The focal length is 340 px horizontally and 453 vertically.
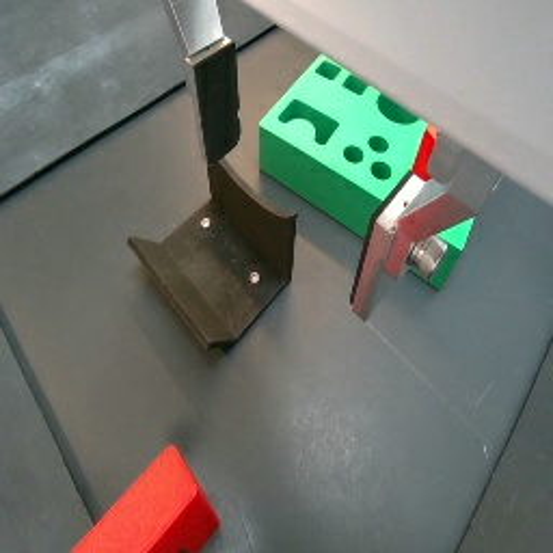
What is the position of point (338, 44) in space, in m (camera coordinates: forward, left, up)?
(0.078, -0.016, 0.041)

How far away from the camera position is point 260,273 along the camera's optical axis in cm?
34.0

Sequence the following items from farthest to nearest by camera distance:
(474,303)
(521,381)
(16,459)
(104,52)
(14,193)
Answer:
(104,52) → (14,193) → (474,303) → (521,381) → (16,459)

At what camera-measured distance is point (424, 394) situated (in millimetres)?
294

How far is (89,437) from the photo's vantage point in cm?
27.5

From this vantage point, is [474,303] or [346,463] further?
[474,303]

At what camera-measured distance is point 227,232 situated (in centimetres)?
36.2

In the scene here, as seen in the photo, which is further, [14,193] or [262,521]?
[14,193]

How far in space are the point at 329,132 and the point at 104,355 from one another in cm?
29.8

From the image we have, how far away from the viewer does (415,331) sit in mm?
321

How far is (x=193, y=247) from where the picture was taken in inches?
13.91

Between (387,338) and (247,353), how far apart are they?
0.13 m

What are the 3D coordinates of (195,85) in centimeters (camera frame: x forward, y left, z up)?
(15.0, 3.3, 6.4)

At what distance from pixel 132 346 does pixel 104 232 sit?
0.12 m

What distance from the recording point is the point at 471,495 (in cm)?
26.0

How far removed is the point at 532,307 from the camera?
1.093 ft

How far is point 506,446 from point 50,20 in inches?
23.06

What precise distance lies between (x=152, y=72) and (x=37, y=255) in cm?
23.9

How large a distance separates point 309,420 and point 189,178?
25.5cm

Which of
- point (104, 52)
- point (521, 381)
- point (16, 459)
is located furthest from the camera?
point (104, 52)

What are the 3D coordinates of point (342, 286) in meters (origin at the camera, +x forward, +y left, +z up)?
(0.342, -0.073, -0.007)

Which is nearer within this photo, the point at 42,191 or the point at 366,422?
the point at 366,422

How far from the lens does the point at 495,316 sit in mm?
329
